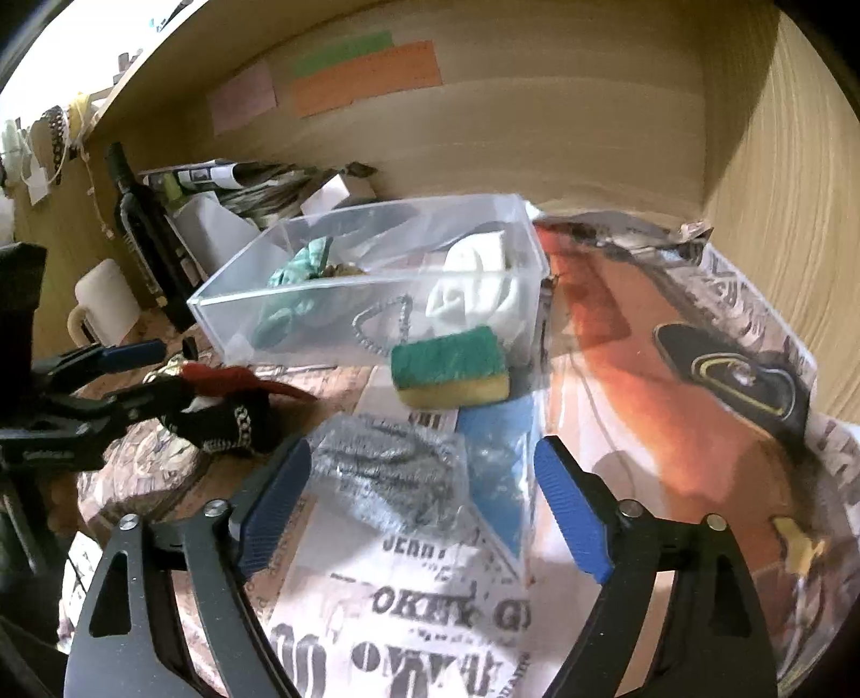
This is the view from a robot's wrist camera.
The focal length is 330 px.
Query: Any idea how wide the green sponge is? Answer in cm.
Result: 4.3 cm
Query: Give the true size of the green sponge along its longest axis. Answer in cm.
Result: 6.2 cm
